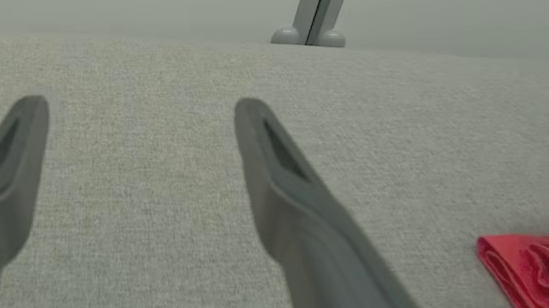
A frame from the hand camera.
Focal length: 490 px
Point (414, 246) lies at roughly 26.3 centimeters from the camera.
The distance of point (385, 89) from point (445, 127) is about 5.1 centimeters.
Measured from the camera, point (333, 34) is 76.5 centimeters away.
The range offset of point (445, 127) beyond point (99, 187) is 11.9 centimeters.
The segment joining point (176, 164) and point (414, 246) has a length of 12.2 centimeters.
The camera is separated from point (385, 89) by 38.9 centimeters.
In this image, the depth of point (176, 164) is roughly 26.5 centimeters.
